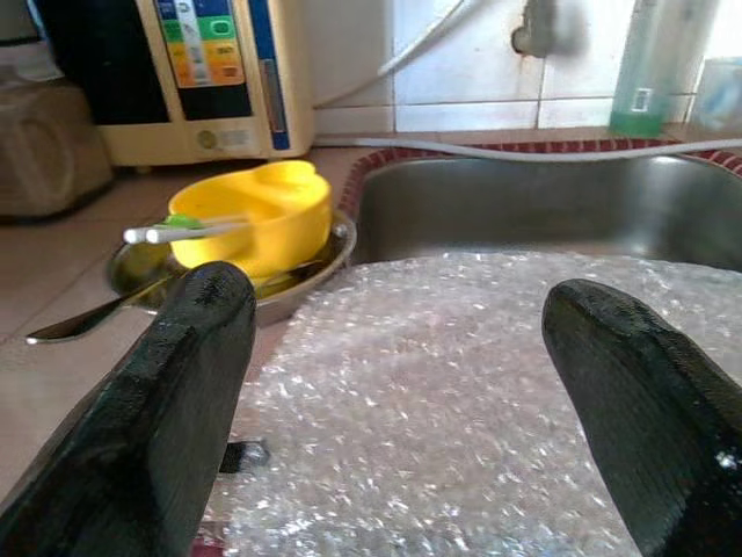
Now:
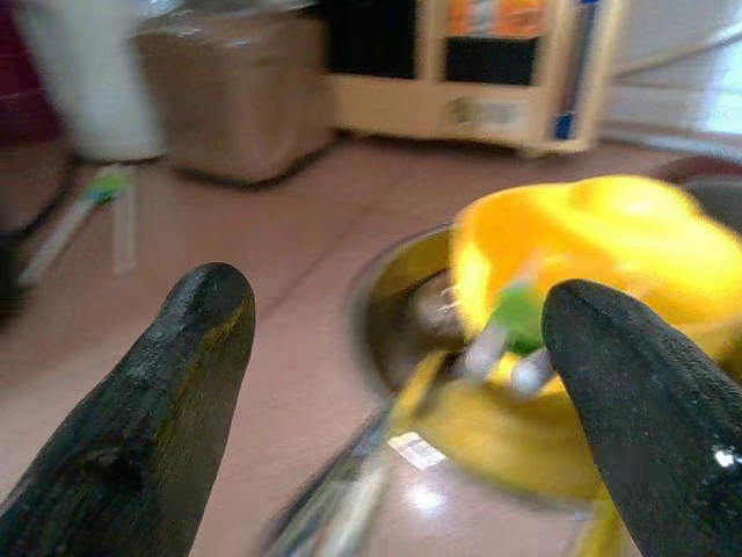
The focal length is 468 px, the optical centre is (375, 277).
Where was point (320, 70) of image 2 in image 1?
[86, 124]
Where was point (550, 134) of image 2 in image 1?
[276, 146]
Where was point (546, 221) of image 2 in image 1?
[248, 195]
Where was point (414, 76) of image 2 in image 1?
[164, 119]
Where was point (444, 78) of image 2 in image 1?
[187, 118]
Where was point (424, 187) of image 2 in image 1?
hidden
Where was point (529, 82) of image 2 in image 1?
[250, 113]
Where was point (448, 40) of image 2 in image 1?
[182, 91]
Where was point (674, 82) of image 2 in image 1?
[370, 102]
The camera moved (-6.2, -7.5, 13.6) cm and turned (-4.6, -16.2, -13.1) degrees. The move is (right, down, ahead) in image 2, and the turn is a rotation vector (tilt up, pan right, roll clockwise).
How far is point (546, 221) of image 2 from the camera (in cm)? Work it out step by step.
Match in image 1: (248, 195)
Lens distortion: small
Without the rotation = (248, 195) rotated by (4.6, 16.2, 13.1) degrees = (407, 147)
Shift in x = 407 - 546 = -139 px
Pixels from centre = 407 - 375 = 32 px
Depth = (focal length * move right - pixels from centre * move ahead) / shift = (468 * (-6.2) - 32 * 13.6) / (-139) = (-2901.6 - 435.2) / (-139) = -3336.8 / (-139) = 24.0 cm
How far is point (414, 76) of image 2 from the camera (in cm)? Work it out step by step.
Match in image 1: (164, 119)
Lens distortion: small
Without the rotation = (164, 119) rotated by (4.6, 16.2, 13.1) degrees = (346, 61)
Shift in x = 346 - 414 = -68 px
Pixels from centre = 346 - 375 = -29 px
Depth = (focal length * move right - pixels from centre * move ahead) / shift = (468 * (-6.2) - (-29) * 13.6) / (-68) = (-2901.6 - (-394.4)) / (-68) = -2507.2 / (-68) = 36.9 cm
